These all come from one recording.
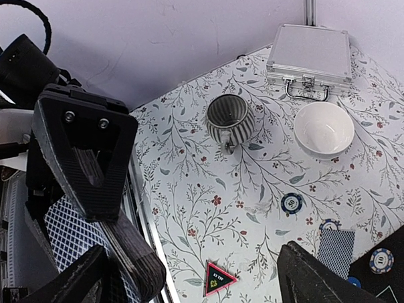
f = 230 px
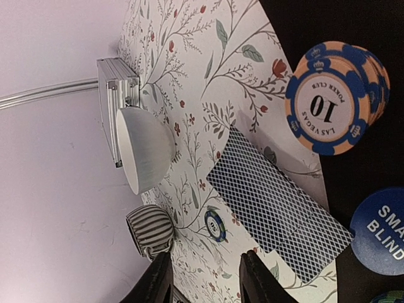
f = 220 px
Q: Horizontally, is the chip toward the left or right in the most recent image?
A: right
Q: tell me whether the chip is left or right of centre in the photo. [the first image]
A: right
